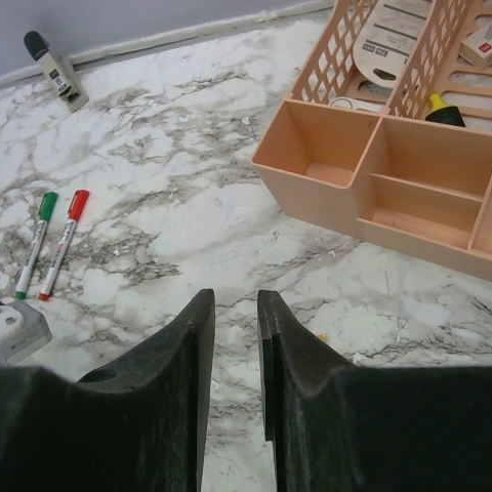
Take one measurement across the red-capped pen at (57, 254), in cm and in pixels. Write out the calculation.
Real size ≈ 13.9 cm
Opposite edges: (40, 299), (83, 190)
Size in pixels = √((83 − 40)² + (299 − 190)²) = 117 px
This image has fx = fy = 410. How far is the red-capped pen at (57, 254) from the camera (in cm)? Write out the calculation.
Distance = focal length × real size ÷ size in pixels = 410 × 13.9 ÷ 117 = 48.7 cm
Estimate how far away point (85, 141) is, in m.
0.54
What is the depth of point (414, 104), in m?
0.34
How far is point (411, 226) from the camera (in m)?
0.33
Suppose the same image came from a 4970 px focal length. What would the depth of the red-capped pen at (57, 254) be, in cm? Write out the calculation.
Distance = focal length × real size ÷ size in pixels = 4970 × 13.9 ÷ 117 = 590.5 cm
